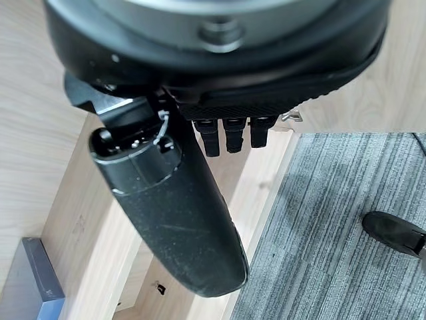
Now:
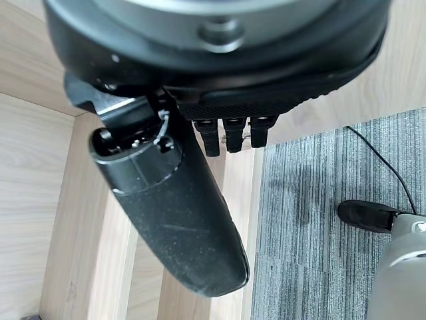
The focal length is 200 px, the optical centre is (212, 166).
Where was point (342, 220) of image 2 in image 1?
[364, 229]
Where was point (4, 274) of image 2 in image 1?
[13, 191]
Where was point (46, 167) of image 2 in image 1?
hidden
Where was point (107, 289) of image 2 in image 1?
[119, 232]
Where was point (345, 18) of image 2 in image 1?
on the gripper
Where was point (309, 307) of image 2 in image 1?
[301, 302]
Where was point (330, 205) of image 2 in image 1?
[356, 211]
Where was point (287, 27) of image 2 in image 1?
on the gripper
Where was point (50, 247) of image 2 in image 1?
[64, 177]
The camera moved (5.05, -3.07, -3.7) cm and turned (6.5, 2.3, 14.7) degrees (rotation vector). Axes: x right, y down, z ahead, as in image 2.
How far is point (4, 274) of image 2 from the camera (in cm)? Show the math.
Same point in image 1: (13, 191)
Lens distortion: too large to triangulate
Depth ~ 43.3 cm
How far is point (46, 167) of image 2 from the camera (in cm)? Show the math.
Same point in image 1: hidden, so can't triangulate
Depth ~ 49.7 cm
